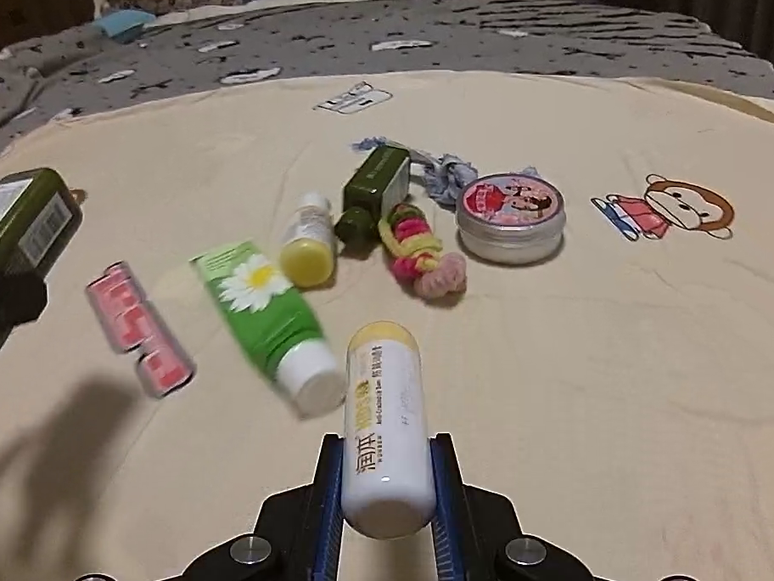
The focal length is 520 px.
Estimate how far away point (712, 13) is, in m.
1.144
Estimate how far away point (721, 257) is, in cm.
28.9
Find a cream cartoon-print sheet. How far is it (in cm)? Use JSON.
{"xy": [678, 361], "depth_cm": 23.1}
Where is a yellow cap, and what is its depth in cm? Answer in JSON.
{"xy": [384, 335], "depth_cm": 13.7}
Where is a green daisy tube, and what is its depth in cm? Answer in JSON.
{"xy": [266, 319], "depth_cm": 27.1}
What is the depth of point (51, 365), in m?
0.274
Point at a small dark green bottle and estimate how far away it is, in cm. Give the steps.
Location: (372, 190)
Edge pixels: (349, 178), (394, 209)
Size in pixels = √((394 - 349)² + (209 - 178)²) = 55 px
Actual size ≈ 3.4 cm
Distance from the camera = focal length · actual size / size in pixels = 520 · 3.4 / 55 = 32.1 cm
